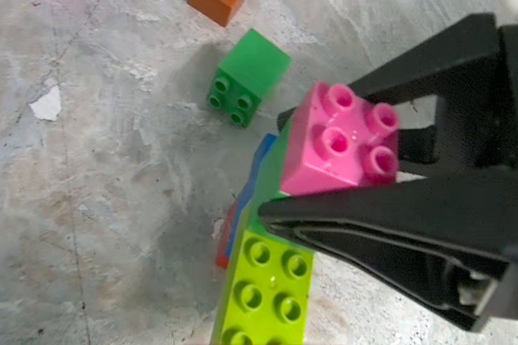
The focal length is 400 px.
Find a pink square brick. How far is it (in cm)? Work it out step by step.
Position in the image: (344, 130)
Endpoints: (337, 189), (349, 88)
Apparent span = sqrt((349 - 337)**2 + (189 - 88)**2) = 102 px
Actual span ~ 3.0 cm
Distance from the camera = focal length * actual span / apparent span = 400 * 3.0 / 102 = 11.8 cm
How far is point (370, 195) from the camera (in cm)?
11.3
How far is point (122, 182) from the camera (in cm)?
21.8
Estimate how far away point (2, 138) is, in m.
0.209
